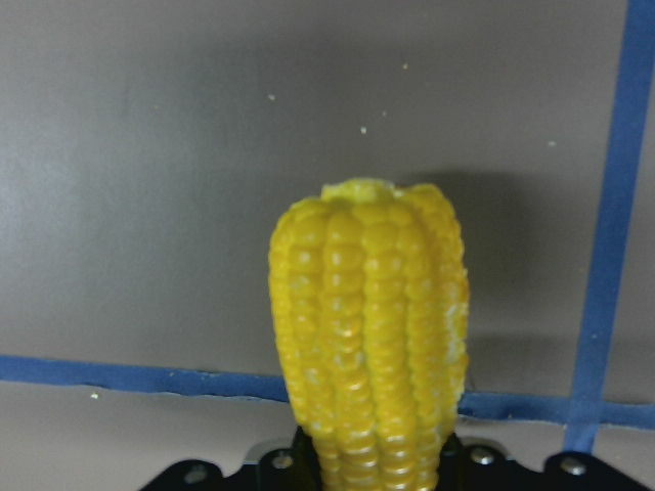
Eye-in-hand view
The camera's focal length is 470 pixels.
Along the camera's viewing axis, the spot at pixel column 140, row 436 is 17.4 centimetres out.
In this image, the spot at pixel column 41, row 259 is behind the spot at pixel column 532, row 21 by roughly 2.8 centimetres.
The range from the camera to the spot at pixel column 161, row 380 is 16.9 centimetres.
